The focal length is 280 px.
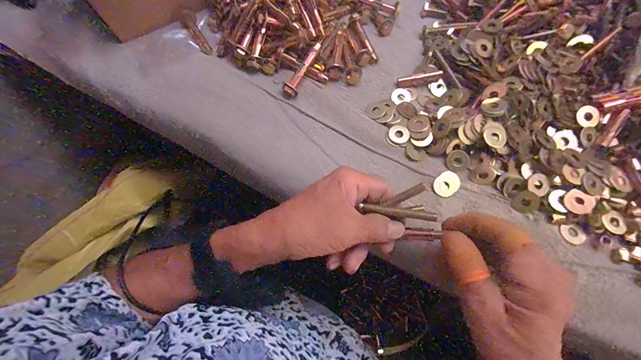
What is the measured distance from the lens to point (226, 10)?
317 millimetres

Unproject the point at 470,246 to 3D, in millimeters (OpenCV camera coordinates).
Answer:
(105, 47, 195)

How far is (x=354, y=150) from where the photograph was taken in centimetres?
28.7

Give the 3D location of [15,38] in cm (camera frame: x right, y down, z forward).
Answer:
(-33.6, -15.6, 30.6)

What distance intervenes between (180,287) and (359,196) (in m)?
0.182

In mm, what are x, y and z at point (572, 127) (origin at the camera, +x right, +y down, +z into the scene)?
(240, -50, 265)

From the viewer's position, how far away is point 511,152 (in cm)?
25.9

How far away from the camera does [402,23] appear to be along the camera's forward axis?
35.1cm

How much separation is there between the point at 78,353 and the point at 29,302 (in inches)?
2.01

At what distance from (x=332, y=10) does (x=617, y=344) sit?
42.3cm

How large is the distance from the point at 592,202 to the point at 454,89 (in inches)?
6.31

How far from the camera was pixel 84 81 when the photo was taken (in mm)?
320

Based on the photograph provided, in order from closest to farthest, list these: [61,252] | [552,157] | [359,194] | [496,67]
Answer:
[359,194]
[552,157]
[496,67]
[61,252]

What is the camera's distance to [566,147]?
25.8 centimetres

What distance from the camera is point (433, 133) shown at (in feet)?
0.917

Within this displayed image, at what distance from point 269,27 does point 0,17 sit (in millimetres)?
268

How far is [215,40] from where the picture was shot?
329 mm

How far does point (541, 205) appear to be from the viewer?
255 millimetres

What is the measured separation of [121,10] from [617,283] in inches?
21.39

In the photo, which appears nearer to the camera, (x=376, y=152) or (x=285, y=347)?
(x=285, y=347)

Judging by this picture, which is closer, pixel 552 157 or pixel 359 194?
pixel 359 194

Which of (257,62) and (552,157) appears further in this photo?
(257,62)

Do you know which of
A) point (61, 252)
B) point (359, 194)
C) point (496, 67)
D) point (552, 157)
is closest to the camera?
point (359, 194)
